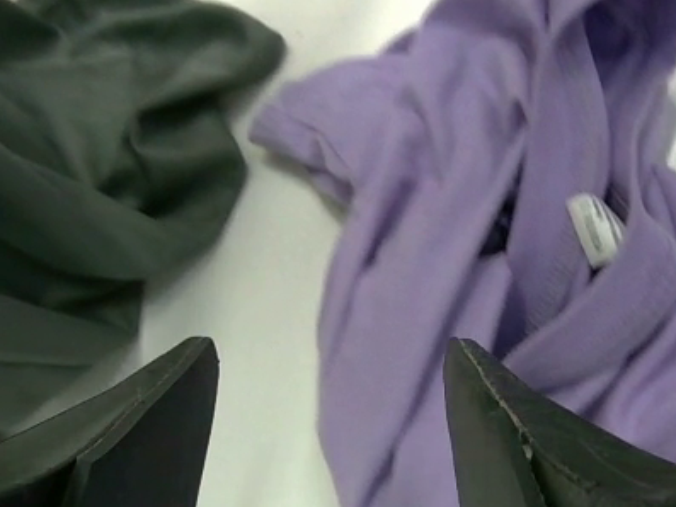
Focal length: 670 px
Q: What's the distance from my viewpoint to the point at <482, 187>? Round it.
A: Roughly 9 in.
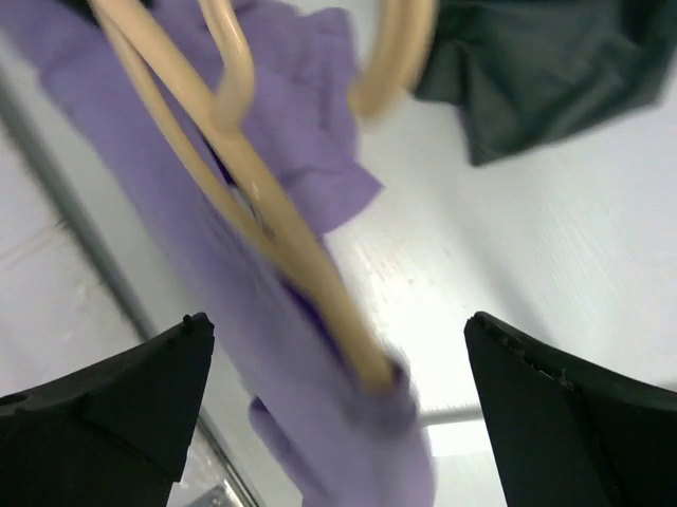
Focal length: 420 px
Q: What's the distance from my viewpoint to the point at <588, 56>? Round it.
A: Roughly 15 in.
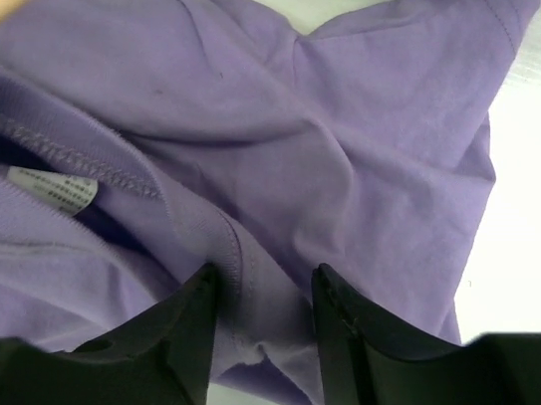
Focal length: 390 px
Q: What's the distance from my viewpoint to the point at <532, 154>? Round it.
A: Roughly 7 in.
